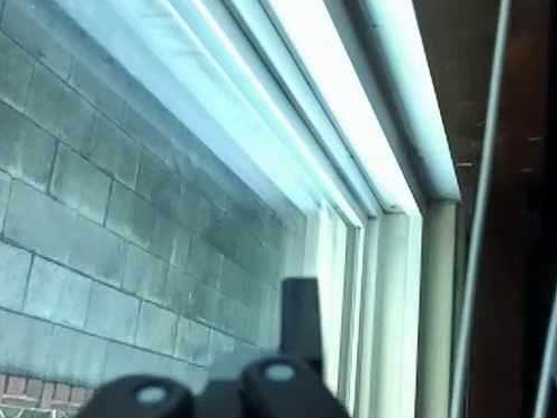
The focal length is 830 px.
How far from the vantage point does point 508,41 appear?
417 millimetres

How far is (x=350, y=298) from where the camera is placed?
86.6 centimetres

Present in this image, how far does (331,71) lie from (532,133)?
13.7 centimetres

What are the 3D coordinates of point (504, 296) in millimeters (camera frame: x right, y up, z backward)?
(174, -68, -632)

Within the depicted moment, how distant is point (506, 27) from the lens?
404 millimetres

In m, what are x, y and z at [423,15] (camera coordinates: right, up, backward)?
(0.070, 0.094, -0.403)

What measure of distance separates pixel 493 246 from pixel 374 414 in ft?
0.871

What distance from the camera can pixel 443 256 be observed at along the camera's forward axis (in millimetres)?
850

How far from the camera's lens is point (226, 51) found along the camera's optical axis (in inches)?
18.24

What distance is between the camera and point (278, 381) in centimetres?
12.1

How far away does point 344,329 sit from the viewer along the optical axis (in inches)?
33.86

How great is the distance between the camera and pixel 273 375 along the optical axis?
0.123 m

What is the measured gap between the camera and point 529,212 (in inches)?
26.32

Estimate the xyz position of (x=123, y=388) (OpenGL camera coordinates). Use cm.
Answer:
(-2.2, -2.5, -11.6)
